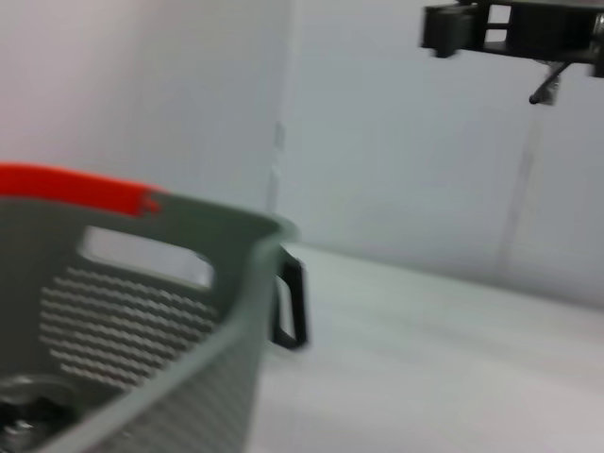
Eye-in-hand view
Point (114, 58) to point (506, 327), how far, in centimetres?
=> About 55.1 cm apart.
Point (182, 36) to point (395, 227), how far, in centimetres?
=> About 45.6 cm apart.
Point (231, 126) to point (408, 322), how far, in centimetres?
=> About 36.5 cm apart.
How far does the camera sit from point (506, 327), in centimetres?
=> The depth is 72.4 cm.
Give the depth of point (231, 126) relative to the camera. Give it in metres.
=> 0.820 m from the camera.
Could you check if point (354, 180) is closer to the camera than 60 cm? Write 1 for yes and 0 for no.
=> 0
